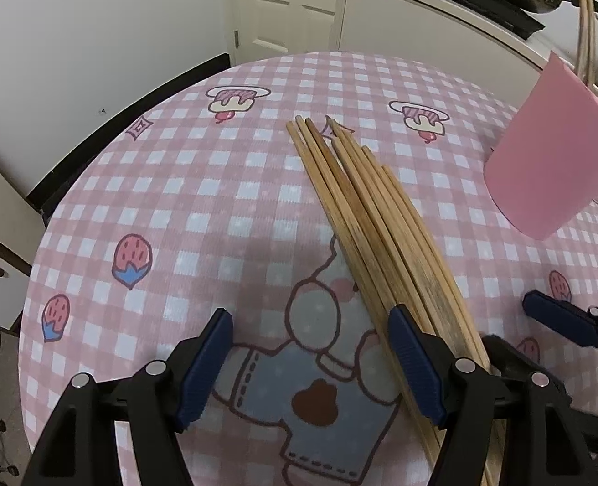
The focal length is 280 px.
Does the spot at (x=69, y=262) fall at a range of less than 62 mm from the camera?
No
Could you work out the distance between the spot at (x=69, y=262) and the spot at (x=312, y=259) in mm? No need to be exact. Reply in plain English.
~147 mm
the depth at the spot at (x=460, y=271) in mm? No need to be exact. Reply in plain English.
Depth: 138 mm.
